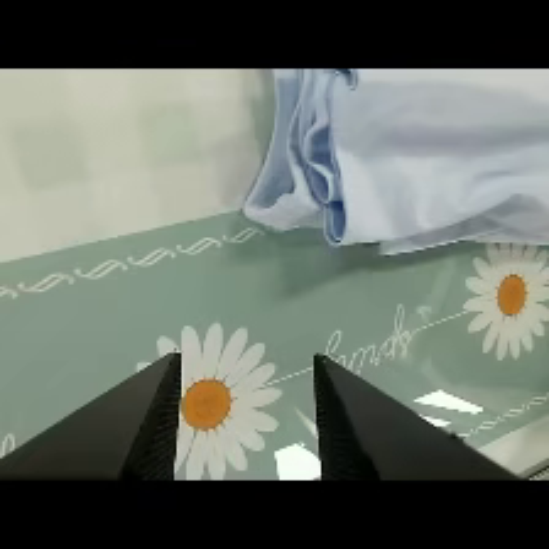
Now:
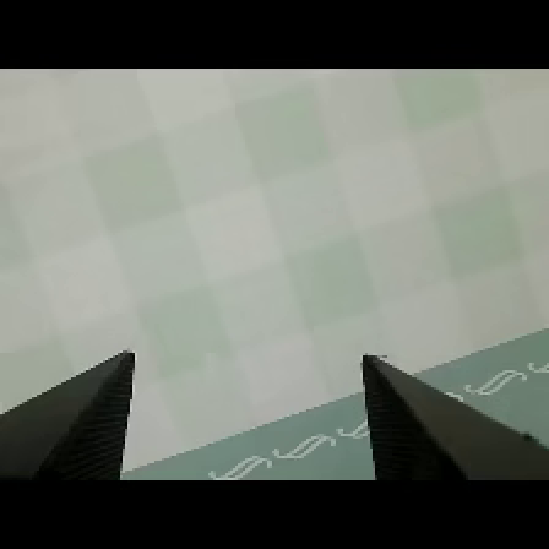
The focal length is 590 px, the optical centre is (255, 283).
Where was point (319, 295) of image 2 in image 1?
[263, 125]
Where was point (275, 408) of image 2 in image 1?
[226, 202]
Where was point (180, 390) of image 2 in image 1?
[161, 178]
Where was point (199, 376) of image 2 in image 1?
[177, 169]
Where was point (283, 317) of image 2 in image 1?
[238, 136]
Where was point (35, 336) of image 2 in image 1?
[53, 114]
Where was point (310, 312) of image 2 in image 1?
[256, 136]
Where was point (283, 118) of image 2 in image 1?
out of view
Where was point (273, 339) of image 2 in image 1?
[230, 151]
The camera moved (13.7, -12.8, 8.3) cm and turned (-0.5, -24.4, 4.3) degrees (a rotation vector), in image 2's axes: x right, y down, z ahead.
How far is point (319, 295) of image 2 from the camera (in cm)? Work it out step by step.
In image 1: (263, 125)
Lens distortion: small
Corrected for the turn = (263, 125) rotated by (0.5, 24.4, -4.3) degrees = (518, 93)
Parallax in y = 93 - 295 = -202 px
Pixels from centre = 93 - 283 = -190 px
Depth = (focal length * move down - pixels from centre * move ahead) / parallax = (590 * (-12.8) - (-190) * 8.3) / (-202) = (-7552 - (-1577)) / (-202) = -5975 / (-202) = 29.6 cm
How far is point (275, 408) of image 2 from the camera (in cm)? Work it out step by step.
In image 1: (226, 202)
Lens distortion: small
Corrected for the turn = (226, 202) rotated by (0.5, 24.4, -4.3) degrees = (481, 183)
Parallax in y = 183 - 408 = -225 px
Pixels from centre = 183 - 283 = -100 px
Depth = (focal length * move down - pixels from centre * move ahead) / parallax = (590 * (-12.8) - (-100) * 8.3) / (-225) = (-7552 - (-830)) / (-225) = -6722 / (-225) = 29.9 cm
